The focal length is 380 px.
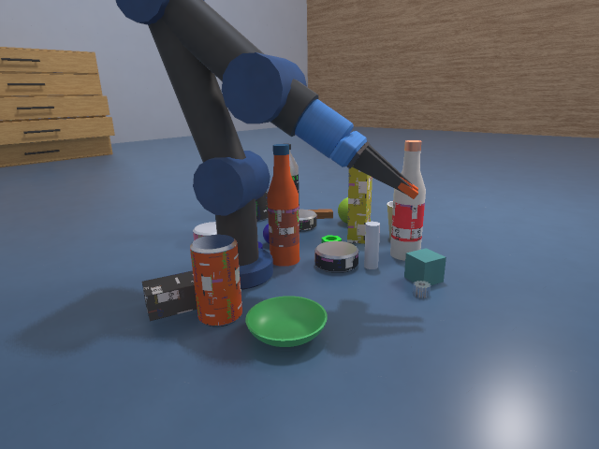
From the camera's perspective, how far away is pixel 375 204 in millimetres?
1158

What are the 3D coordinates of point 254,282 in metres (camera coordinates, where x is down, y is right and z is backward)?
(0.101, -0.079, -0.665)

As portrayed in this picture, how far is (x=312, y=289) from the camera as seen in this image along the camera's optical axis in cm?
66.0

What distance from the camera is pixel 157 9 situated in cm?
55.8

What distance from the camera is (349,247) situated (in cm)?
74.5

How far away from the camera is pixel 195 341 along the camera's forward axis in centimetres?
52.5

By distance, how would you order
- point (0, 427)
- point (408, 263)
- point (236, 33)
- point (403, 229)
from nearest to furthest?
point (0, 427), point (236, 33), point (408, 263), point (403, 229)

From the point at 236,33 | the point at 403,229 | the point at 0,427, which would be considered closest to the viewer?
the point at 0,427

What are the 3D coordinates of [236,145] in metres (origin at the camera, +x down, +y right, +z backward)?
(-0.130, -0.104, -0.630)

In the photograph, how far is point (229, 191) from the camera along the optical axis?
610mm

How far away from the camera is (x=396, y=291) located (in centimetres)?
64.8

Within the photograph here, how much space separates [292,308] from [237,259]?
11.2 centimetres

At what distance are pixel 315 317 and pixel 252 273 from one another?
0.515 ft

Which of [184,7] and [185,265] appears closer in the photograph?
[184,7]

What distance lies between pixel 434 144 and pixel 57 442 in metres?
2.465

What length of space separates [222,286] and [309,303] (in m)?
0.131

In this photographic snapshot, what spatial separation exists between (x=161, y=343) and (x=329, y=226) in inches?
21.39

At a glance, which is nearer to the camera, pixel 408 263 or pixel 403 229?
pixel 408 263

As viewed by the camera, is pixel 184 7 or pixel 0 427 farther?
pixel 184 7

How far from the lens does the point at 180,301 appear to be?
1.931 ft

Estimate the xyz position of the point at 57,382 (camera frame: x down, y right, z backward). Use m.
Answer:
(0.187, -0.287, -0.456)

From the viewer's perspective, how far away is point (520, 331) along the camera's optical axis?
532mm

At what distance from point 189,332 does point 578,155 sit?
84.38 inches
